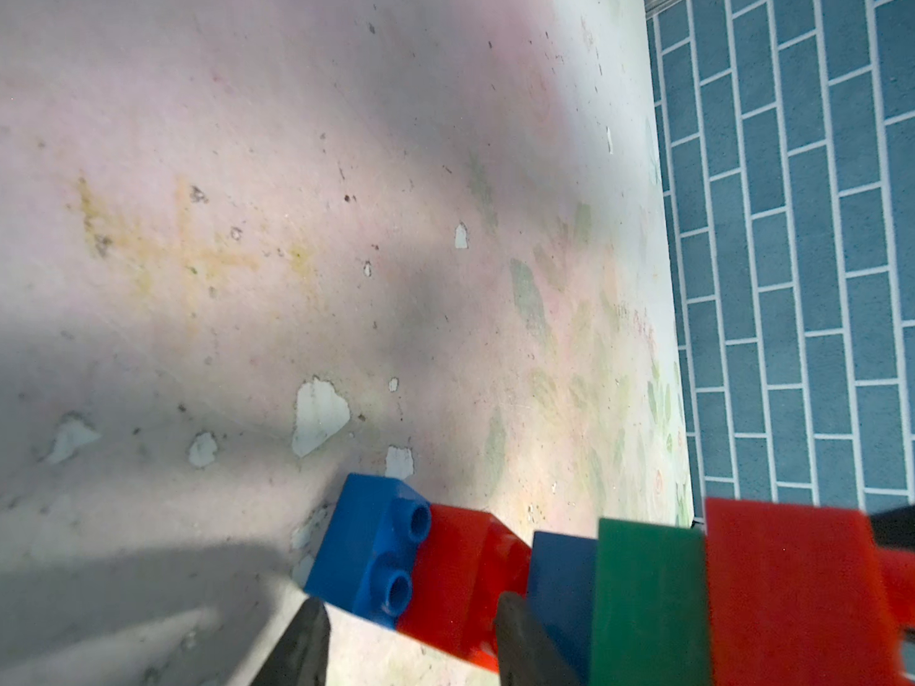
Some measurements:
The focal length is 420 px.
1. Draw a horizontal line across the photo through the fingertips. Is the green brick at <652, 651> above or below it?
In the photo, the green brick at <652, 651> is below the fingertips.
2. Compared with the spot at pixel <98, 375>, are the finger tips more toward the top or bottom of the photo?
The finger tips are closer to the bottom edge than the spot at pixel <98, 375>.
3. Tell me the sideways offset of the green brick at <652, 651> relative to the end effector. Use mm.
44 mm to the right, more or less.
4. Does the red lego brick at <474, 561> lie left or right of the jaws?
Should be right.
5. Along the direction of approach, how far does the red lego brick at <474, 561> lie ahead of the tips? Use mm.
Roughly 5 mm ahead of the tips.
